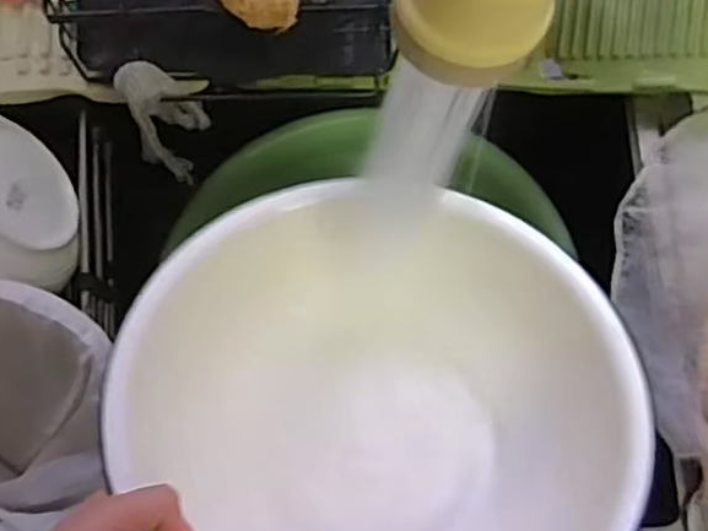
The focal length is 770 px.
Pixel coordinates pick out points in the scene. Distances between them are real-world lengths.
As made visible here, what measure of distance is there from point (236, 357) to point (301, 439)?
69 millimetres

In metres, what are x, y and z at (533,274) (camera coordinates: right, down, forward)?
(0.103, 0.006, 0.452)

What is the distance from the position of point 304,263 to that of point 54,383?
0.631 feet

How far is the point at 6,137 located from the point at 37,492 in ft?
0.831

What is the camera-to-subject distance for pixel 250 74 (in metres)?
0.588

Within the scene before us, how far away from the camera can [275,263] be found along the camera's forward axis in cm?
47.7

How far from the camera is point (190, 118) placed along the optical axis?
553 millimetres

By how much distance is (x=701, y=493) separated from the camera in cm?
51.3

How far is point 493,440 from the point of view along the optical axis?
0.488 metres

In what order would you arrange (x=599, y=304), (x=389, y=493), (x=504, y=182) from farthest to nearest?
(x=504, y=182) → (x=389, y=493) → (x=599, y=304)

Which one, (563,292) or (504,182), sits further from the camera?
(504,182)

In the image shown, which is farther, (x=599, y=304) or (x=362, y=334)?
(x=362, y=334)

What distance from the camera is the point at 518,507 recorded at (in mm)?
480

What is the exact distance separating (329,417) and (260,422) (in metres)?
0.045

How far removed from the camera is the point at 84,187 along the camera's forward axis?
581 mm

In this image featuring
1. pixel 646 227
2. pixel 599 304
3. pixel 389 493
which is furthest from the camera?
pixel 646 227

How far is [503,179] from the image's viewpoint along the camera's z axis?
64.9 centimetres

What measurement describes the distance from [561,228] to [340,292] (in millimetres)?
240

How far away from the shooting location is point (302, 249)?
1.574 ft

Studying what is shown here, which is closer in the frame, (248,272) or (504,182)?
(248,272)

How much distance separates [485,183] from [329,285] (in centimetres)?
21.9

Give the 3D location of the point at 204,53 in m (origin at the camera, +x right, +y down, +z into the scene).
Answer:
(-0.111, -0.156, 0.572)

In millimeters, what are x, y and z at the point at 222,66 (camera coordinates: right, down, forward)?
(-99, -149, 582)
